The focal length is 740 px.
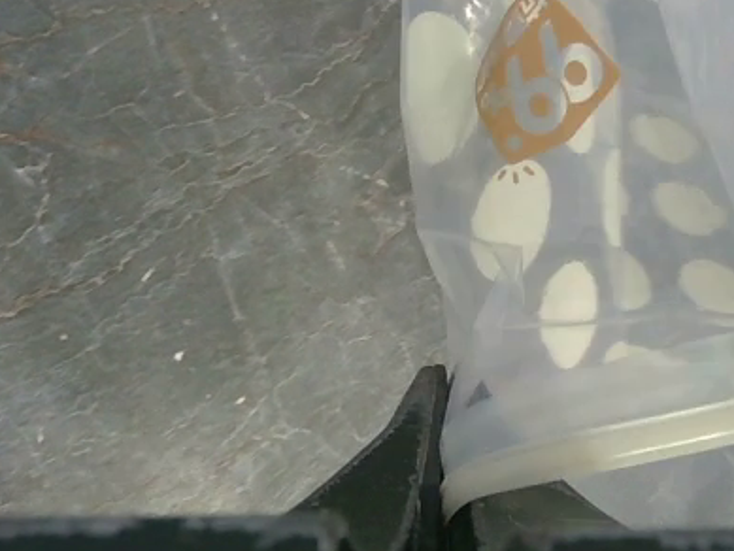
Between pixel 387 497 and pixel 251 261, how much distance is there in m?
0.177

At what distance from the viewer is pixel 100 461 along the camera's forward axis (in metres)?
0.229

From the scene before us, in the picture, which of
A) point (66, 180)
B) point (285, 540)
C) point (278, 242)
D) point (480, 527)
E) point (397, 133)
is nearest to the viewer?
point (285, 540)

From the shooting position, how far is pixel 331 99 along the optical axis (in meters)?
0.268

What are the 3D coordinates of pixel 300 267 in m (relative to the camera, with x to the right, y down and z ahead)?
(-0.022, -0.003, 0.263)

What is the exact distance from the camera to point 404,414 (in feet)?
0.377

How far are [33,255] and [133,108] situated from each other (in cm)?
5.2

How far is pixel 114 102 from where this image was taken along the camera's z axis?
23.0 cm

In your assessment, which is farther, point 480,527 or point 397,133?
point 397,133

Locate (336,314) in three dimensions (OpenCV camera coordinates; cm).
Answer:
(-1.0, 1.4, 27.0)

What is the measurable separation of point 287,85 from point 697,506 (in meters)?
0.306

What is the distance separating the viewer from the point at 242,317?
0.251m

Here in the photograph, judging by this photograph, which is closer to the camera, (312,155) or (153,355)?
(153,355)

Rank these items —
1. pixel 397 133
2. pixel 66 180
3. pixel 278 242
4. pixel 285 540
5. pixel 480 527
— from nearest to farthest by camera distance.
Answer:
pixel 285 540 < pixel 480 527 < pixel 66 180 < pixel 278 242 < pixel 397 133

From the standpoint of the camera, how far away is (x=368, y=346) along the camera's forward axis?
277mm

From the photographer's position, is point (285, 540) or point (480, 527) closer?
point (285, 540)

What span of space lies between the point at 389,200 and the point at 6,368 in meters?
0.137

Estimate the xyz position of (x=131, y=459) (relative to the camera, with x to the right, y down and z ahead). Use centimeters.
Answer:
(-7.1, 5.6, 23.3)

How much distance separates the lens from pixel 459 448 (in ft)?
0.321

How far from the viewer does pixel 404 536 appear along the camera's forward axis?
0.227 feet

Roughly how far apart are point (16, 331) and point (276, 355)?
0.259 feet

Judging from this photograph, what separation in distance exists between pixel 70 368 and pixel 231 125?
0.296ft

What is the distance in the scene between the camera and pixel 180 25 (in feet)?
0.787
